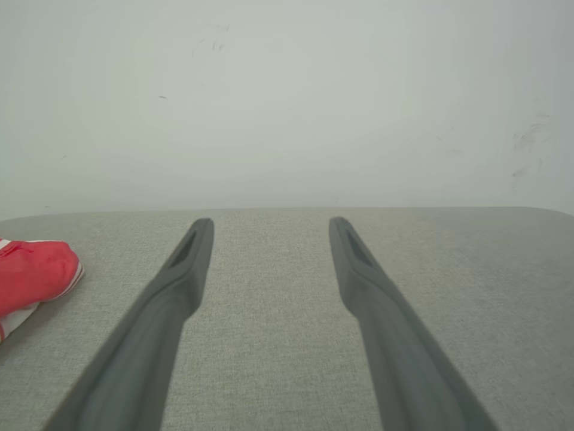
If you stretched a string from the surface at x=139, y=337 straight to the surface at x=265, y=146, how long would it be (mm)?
567 millimetres
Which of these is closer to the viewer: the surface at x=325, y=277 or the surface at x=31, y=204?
the surface at x=325, y=277
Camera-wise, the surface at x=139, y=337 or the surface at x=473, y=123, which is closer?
the surface at x=139, y=337
